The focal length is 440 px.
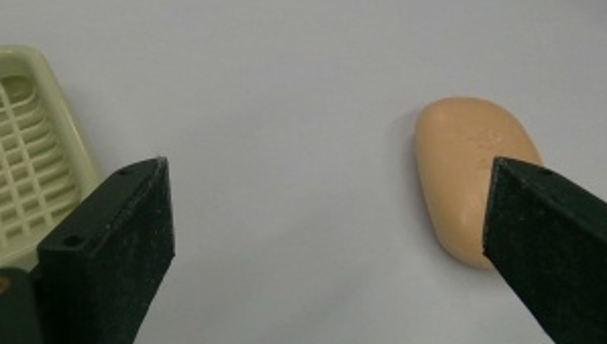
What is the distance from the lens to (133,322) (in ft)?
0.25

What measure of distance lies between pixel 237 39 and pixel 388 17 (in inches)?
4.10

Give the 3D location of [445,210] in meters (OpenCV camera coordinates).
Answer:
(0.060, 0.016, 0.191)

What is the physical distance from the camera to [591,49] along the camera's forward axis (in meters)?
0.29

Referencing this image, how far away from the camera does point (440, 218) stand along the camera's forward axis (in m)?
0.19

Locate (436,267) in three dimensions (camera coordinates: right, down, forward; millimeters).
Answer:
(57, 41, 194)

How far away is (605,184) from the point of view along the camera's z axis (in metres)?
0.23

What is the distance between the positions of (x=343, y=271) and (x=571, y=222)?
0.12 m

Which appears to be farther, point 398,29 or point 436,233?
point 398,29

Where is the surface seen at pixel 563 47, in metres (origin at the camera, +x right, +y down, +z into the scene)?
(0.170, -0.082, 0.293)

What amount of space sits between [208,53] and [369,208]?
5.37 inches

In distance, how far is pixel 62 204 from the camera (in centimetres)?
17.8

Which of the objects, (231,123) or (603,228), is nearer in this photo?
(603,228)

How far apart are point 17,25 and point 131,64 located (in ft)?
0.28

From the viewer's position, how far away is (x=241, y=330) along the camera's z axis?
0.17 meters

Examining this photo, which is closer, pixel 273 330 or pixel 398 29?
pixel 273 330

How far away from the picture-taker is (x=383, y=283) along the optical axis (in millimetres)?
188

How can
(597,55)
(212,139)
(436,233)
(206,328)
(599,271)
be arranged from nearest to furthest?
1. (599,271)
2. (206,328)
3. (436,233)
4. (212,139)
5. (597,55)

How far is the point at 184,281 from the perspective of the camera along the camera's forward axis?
181 millimetres

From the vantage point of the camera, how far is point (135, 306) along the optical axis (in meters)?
0.08

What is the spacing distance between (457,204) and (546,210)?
111 mm

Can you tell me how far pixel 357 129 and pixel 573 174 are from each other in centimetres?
11.2

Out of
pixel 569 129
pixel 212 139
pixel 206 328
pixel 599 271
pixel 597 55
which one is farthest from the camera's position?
pixel 597 55
